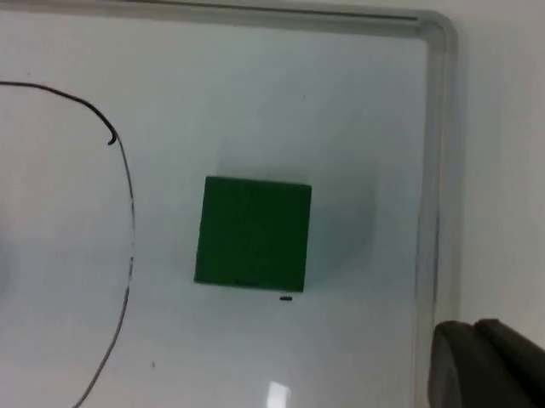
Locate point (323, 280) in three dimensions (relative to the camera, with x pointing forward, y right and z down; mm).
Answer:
(277, 28, 33)

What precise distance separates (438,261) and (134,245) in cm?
16.5

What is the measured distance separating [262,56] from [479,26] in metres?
0.126

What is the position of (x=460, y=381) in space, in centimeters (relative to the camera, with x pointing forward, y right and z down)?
(9.5, 3.4, 2.9)

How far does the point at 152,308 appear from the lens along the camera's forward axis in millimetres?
278

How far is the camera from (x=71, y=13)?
31.4cm

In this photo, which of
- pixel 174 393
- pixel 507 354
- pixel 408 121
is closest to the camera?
pixel 507 354

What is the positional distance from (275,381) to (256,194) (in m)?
0.101

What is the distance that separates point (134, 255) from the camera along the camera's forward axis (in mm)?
284

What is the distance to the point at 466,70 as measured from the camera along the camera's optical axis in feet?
0.977

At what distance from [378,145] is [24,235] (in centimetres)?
20.3

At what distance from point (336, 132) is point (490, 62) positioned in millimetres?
96

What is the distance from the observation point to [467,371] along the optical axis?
9.4 cm

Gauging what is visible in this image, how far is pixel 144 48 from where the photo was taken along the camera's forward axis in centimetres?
30.7

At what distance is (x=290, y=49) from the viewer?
0.994 feet

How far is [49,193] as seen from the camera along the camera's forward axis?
0.294 m

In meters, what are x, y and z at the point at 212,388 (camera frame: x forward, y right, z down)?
(0.269, -0.030, 0.088)

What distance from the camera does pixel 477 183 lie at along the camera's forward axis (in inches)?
11.23

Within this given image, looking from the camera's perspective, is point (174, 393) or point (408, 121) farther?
point (408, 121)

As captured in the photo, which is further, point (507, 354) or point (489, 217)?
point (489, 217)

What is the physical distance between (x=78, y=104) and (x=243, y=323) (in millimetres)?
158

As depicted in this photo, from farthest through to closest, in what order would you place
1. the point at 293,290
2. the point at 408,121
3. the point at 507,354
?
the point at 408,121 → the point at 293,290 → the point at 507,354

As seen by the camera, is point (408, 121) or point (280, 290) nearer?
point (280, 290)
